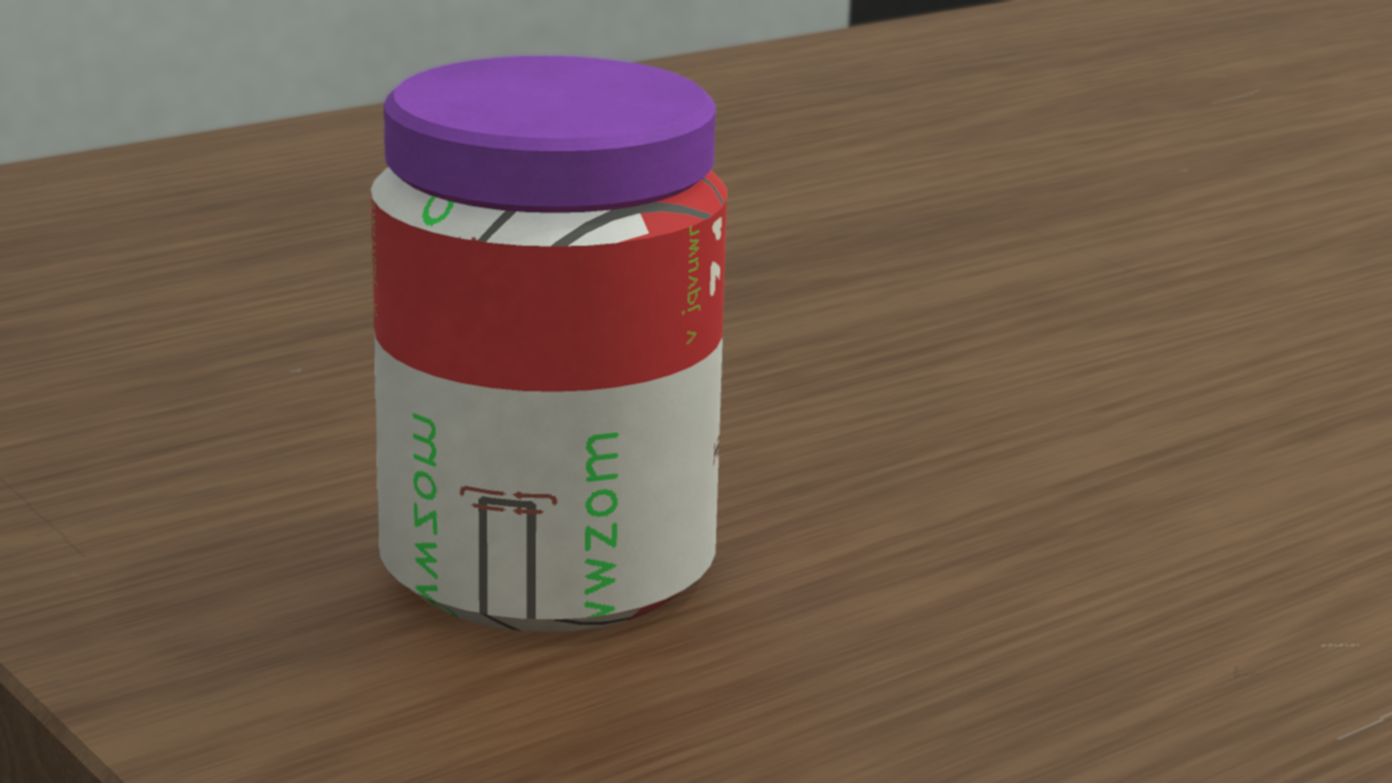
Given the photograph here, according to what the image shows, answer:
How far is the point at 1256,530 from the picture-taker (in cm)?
57.8

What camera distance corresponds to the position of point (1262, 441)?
627 millimetres

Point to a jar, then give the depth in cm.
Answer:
[548,339], 49.1 cm

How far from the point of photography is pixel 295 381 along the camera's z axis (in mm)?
647

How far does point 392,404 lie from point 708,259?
7.1cm

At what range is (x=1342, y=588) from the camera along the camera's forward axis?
551mm

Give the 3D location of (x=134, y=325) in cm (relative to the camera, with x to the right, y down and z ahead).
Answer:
(-15.1, -1.8, 68.1)

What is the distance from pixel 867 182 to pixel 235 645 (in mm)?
362

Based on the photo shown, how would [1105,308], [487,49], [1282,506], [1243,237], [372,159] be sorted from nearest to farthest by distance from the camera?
[1282,506] < [1105,308] < [1243,237] < [372,159] < [487,49]

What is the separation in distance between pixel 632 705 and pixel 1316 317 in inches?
11.78

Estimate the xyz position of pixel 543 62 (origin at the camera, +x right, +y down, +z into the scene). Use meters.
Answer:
(-0.032, -0.070, 0.534)

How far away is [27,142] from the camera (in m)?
3.617

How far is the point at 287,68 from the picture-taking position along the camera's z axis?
12.328ft

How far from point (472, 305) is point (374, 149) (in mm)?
360

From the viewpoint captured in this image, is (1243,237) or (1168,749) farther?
(1243,237)

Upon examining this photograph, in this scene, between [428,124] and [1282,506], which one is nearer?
[428,124]

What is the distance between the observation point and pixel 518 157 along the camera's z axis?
48.1cm

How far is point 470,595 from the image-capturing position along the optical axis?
1.690 feet
